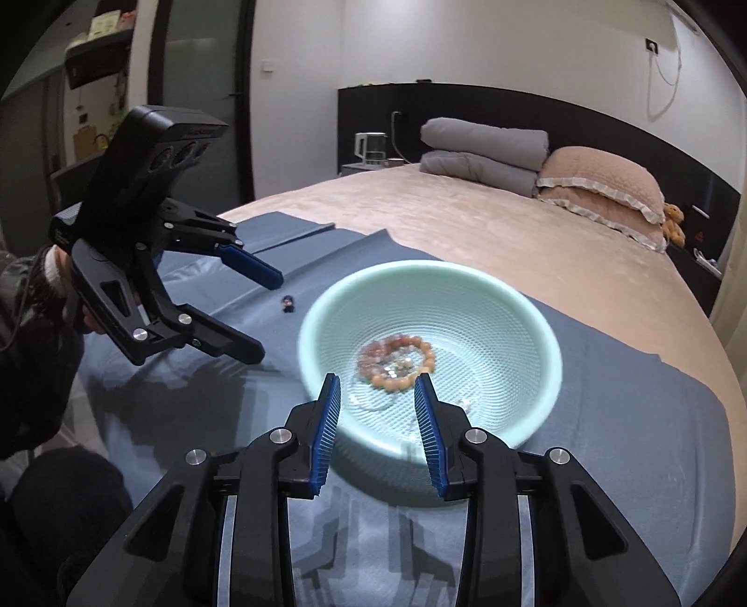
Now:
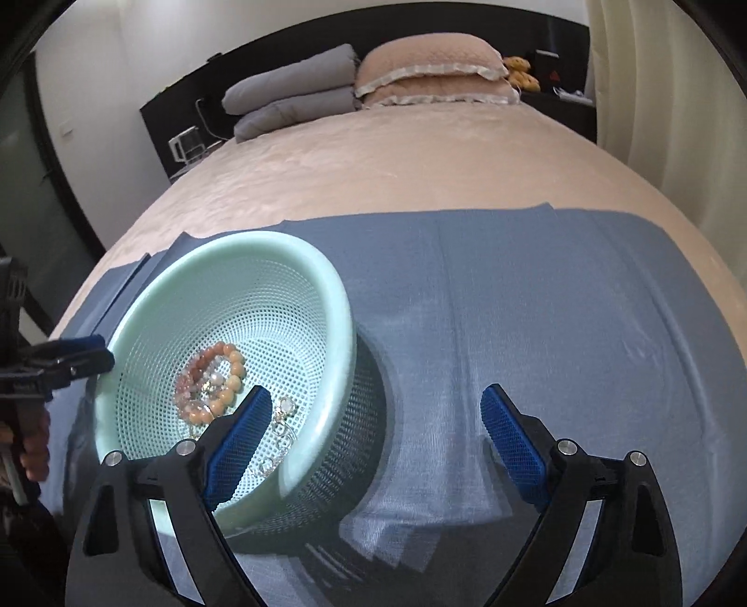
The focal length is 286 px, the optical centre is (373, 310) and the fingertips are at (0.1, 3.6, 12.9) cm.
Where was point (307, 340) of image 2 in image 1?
[490, 370]
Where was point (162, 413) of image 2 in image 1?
[345, 361]
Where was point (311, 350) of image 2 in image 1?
[493, 377]
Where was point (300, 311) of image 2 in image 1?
[499, 348]
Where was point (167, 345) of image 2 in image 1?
[364, 316]
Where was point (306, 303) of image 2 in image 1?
[506, 347]
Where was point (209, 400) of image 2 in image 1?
[397, 374]
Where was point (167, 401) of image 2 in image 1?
[353, 355]
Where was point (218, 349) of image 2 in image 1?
[415, 341]
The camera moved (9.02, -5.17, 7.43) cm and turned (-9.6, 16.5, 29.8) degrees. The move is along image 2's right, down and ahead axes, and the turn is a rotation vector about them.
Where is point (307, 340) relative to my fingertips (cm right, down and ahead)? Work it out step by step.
Match in image 1: (490, 370)
Lens distortion: too large to triangulate
Depth by eye ≈ 19.1 cm
Right of the camera = (x − centre x) × depth ÷ focal length = (307 − 373) × 19.1 ÷ 286 = -4.4 cm
Down from the camera = (y − centre y) × depth ÷ focal length = (340 − 310) × 19.1 ÷ 286 = 2.0 cm
Offset = (right, down, depth) − fingertips = (-4.4, 2.0, 19.1) − (0.1, 3.6, 12.9) = (-4.5, -1.6, 6.2) cm
Between the fingers? no
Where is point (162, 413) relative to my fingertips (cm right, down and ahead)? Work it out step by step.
Match in image 1: (345, 361)
Lens distortion: too large to triangulate
Depth by eye ≈ 17.2 cm
Right of the camera ≈ -16.9 cm
Down from the camera ≈ 8.2 cm
Offset = (right, down, depth) − fingertips = (-16.9, 8.2, 17.2) − (0.1, 3.6, 12.9) = (-17.0, 4.6, 4.3) cm
Between the fingers? no
